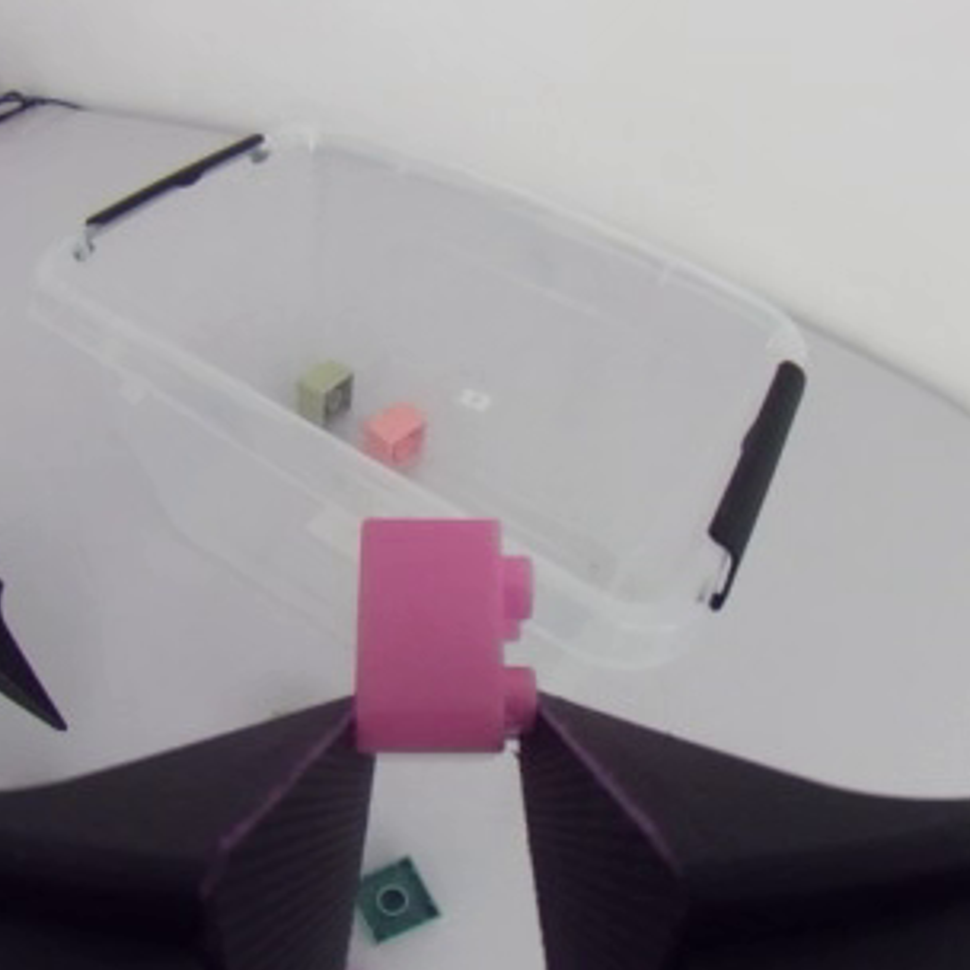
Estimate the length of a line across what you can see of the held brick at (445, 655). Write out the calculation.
Real size ~ 3.1 cm
Edge pixels: (445, 518), (445, 751)
Size in pixels = 751 - 518 = 233 px
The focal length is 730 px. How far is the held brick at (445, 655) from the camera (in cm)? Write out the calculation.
Distance from the camera = focal length * real size / size in pixels = 730 * 3.1 / 233 = 9.7 cm
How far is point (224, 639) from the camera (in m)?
0.353
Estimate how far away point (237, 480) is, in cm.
27.6
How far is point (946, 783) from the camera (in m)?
0.343
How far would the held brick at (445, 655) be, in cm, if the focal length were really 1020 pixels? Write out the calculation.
Distance from the camera = focal length * real size / size in pixels = 1020 * 3.1 / 233 = 13.6 cm
